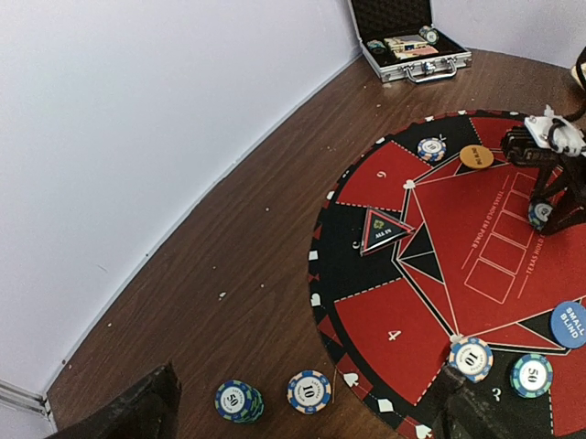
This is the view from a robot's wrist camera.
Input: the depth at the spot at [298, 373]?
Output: 282 mm
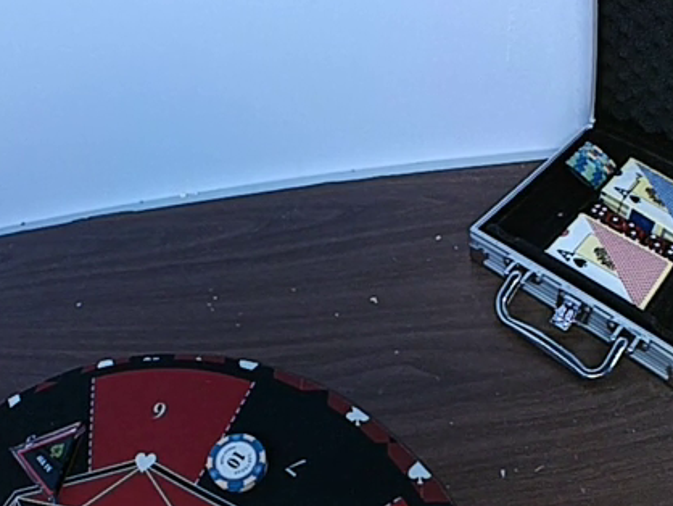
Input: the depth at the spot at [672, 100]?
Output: 425 mm
